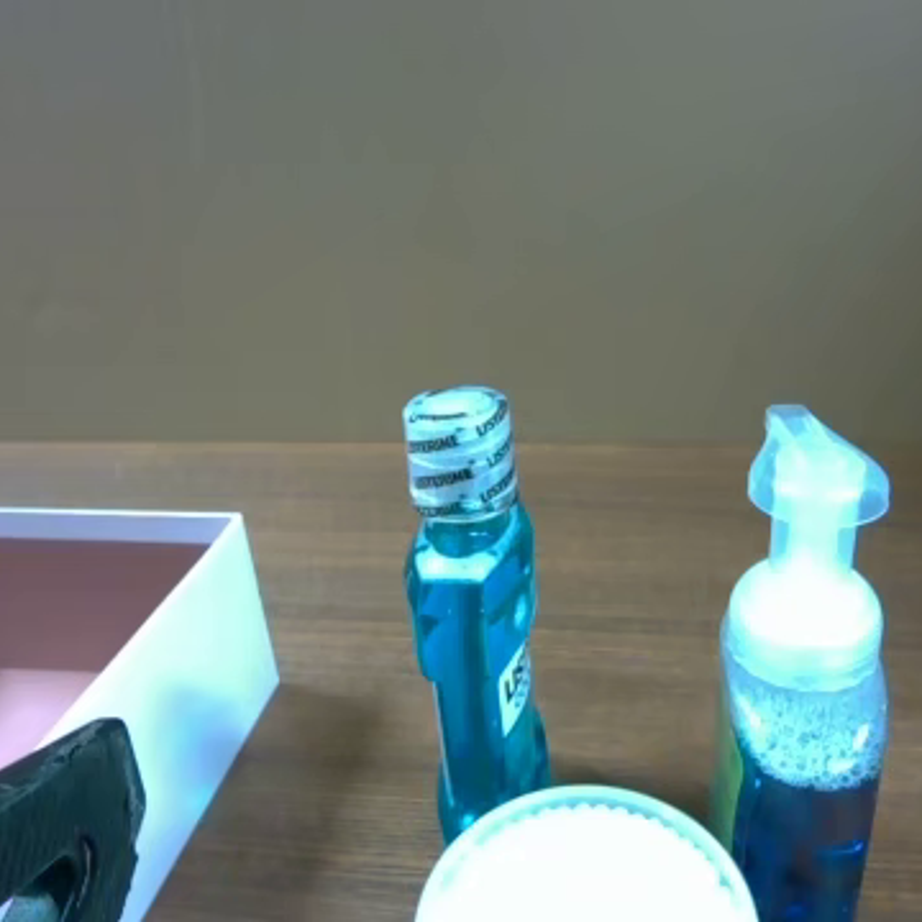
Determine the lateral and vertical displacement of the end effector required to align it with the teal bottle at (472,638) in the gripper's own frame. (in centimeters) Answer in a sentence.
To center the teal bottle at (472,638) on the tool axis, the gripper moves 2.5 cm left and 7.4 cm down.

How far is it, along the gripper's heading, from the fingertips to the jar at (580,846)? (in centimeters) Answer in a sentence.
Measured along the approach axis, the fingertips are short of the jar at (580,846) by 8.0 cm.

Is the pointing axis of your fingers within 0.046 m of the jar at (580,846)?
no

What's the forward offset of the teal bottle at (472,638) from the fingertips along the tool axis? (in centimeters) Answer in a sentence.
Along where the gripper points, the separation between its tips and the teal bottle at (472,638) is 12.3 cm.

